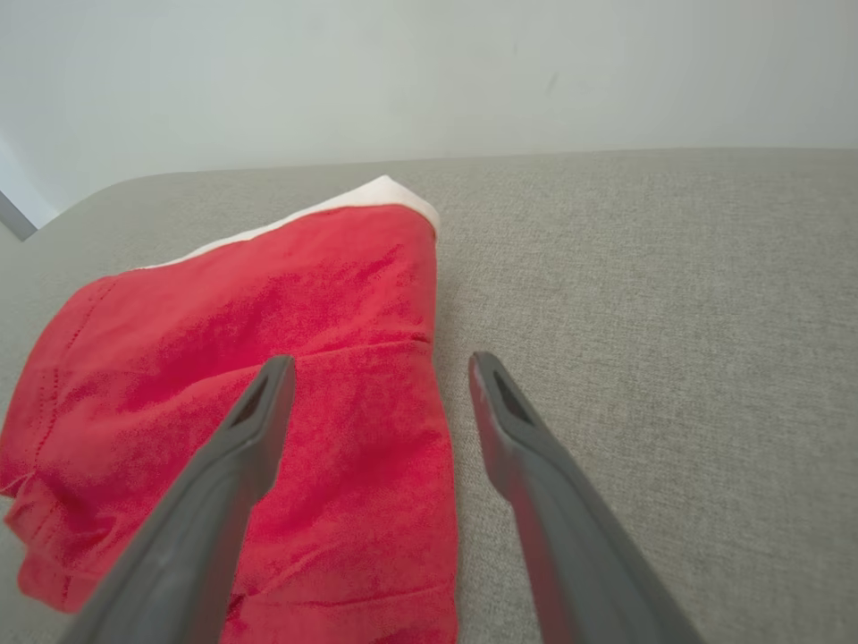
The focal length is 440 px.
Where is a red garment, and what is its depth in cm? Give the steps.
Position in the image: (156, 343)
Opposite edges: (0, 437), (442, 407)
Apparent size = sqrt((442 - 0)^2 + (437 - 407)^2) = 443 px
True size ≈ 16.2 cm
Distance = focal length * true size / apparent size = 440 * 16.2 / 443 = 16.1 cm
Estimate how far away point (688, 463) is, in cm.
14.2
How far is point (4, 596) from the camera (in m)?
0.20
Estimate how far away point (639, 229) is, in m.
0.22
